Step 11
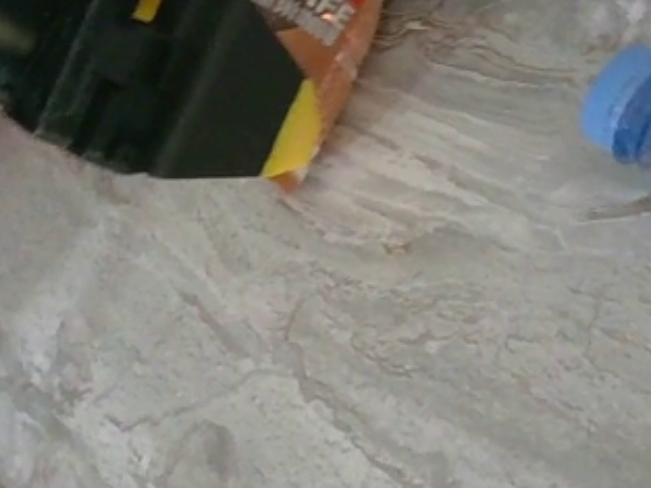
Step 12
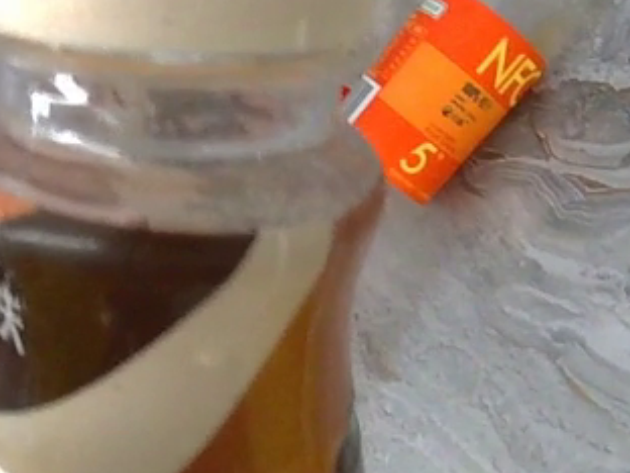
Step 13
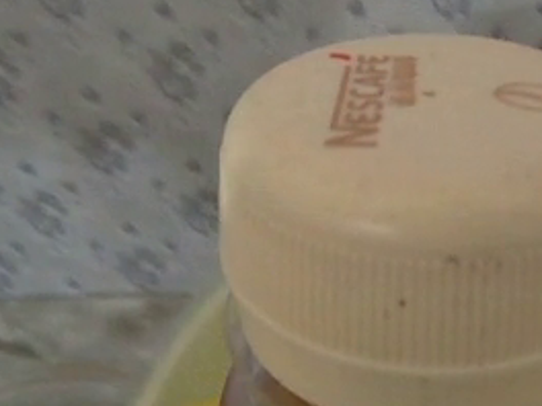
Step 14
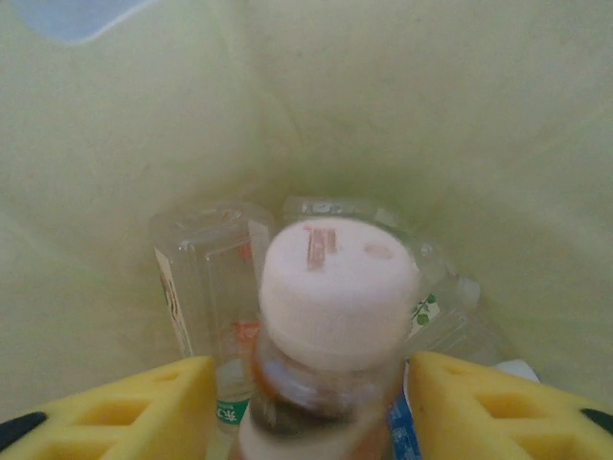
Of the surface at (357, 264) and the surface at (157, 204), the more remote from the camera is the surface at (157, 204).
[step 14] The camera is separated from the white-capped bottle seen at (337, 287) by 3.0 in.
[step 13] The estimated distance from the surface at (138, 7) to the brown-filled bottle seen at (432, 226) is 18.2 in.
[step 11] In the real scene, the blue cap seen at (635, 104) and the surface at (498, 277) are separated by 3.1 in, point to point.
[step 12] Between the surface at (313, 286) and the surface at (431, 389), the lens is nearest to the surface at (313, 286).
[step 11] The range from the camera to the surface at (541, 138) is 10.9 in.
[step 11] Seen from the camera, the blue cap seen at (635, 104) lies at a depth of 8.6 in.
